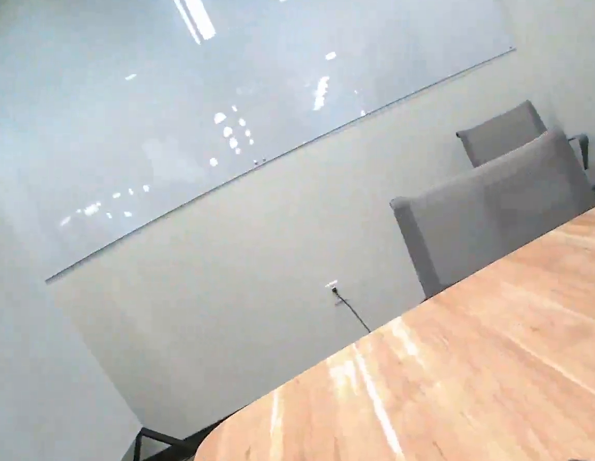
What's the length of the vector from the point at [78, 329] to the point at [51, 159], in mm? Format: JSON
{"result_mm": 869}

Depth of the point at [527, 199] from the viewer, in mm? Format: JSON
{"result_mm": 1121}

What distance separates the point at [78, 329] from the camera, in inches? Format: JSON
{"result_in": 107.7}

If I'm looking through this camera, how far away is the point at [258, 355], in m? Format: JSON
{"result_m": 2.756}

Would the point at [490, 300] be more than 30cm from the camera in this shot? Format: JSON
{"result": true}

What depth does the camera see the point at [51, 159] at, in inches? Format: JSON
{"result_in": 105.4}

